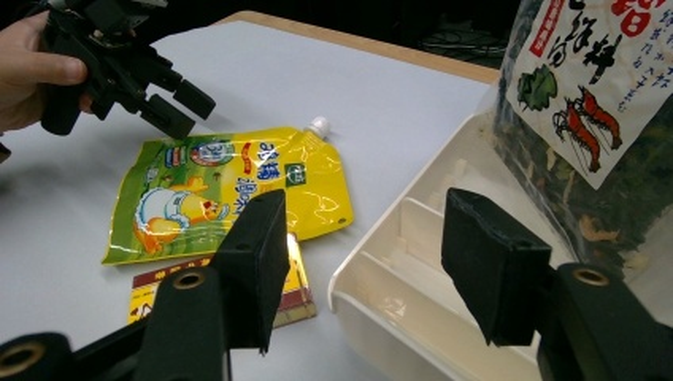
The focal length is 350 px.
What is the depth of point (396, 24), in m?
1.593
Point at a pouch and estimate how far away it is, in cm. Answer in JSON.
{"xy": [223, 191], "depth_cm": 30.8}
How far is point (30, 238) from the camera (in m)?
0.306
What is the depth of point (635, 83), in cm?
15.1
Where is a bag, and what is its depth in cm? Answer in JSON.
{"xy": [602, 102], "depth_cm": 16.8}
